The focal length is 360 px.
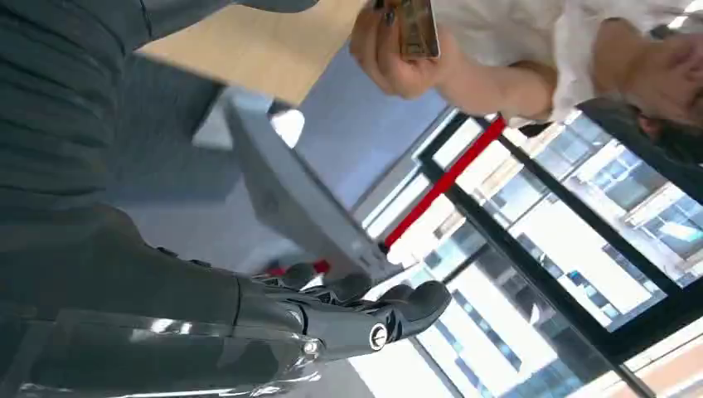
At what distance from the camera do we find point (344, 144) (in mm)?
2463

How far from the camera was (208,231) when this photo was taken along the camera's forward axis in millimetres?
2315

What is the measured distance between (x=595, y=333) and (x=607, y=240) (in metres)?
0.756

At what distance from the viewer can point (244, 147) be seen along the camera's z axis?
4.596ft

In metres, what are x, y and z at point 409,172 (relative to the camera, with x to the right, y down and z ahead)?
(0.533, -0.266, 3.319)

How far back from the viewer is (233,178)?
6.623 feet

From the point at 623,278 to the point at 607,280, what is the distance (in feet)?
0.358

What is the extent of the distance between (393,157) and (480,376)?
2.339 metres

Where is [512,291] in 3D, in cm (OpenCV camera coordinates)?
(153.5, 86.0, 341.3)

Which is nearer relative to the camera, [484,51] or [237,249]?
[484,51]

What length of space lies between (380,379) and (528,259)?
5.335 ft

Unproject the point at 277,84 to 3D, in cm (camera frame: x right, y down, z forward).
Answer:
(-12.5, -19.4, 59.5)

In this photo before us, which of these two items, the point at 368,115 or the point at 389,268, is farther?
the point at 368,115

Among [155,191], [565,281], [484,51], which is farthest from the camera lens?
[565,281]

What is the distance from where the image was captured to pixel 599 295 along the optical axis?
293.3 cm

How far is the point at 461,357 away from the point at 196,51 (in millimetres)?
3874

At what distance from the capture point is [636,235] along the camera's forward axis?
9.250 ft

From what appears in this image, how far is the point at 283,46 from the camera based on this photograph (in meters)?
0.542

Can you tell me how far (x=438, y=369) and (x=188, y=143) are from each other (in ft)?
10.566

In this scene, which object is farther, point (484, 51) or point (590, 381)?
point (590, 381)

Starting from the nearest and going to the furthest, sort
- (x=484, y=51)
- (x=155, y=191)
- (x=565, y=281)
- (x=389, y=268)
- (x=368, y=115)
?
(x=484, y=51), (x=389, y=268), (x=155, y=191), (x=368, y=115), (x=565, y=281)

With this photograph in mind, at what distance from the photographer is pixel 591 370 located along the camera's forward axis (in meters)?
3.086

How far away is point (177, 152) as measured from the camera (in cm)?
161.8
